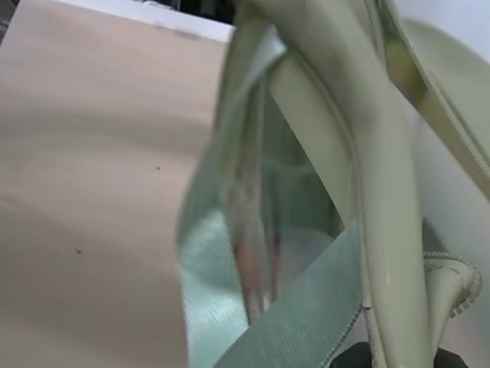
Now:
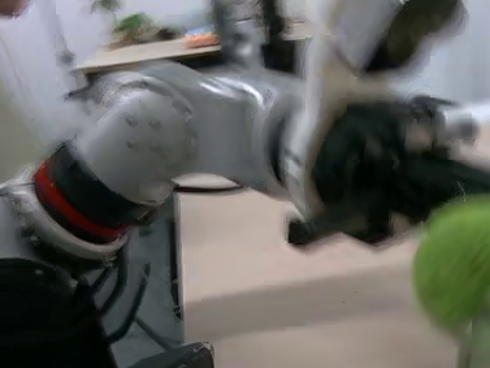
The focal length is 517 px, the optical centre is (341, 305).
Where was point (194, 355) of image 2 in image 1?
on the gripper
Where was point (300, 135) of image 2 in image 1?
out of view
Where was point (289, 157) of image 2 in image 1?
out of view
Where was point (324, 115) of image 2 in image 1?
out of view
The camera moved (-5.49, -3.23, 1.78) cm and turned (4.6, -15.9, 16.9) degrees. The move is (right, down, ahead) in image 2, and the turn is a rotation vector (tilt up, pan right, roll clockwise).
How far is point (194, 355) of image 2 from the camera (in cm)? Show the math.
In image 1: it moves with the camera, so can't triangulate
Depth ≈ 9.2 cm
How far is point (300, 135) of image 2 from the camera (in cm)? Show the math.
In image 1: out of view, so can't triangulate
Depth ≈ 22.2 cm
